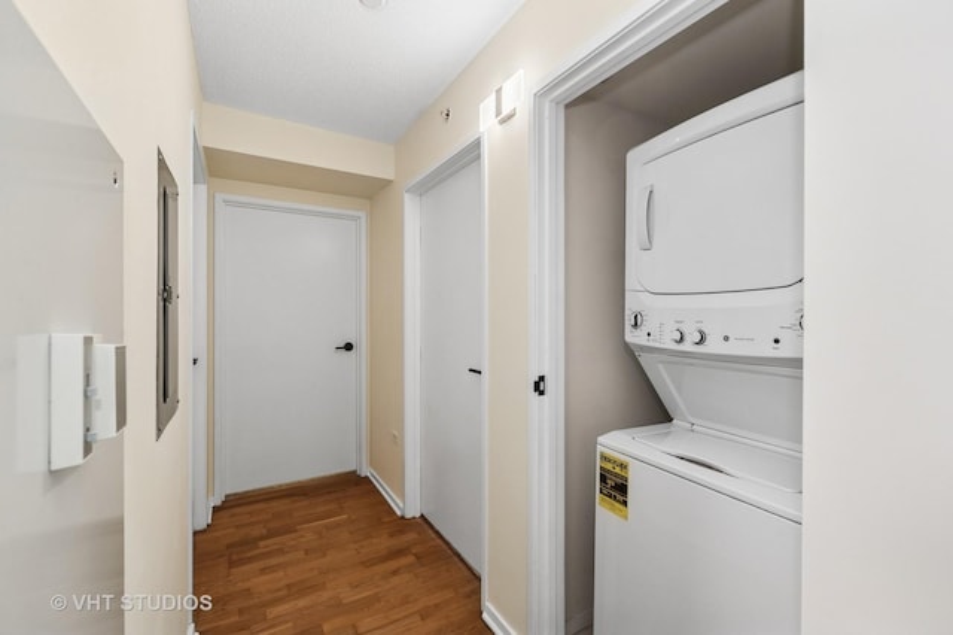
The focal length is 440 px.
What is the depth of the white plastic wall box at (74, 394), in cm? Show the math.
Edge pixels: (70, 333), (70, 468)
Real size ≈ 12.8 cm
Apparent size = 468 - 333 = 135 px
Depth = focal length × real size / apparent size = 440 × 12.8 / 135 = 41.7 cm
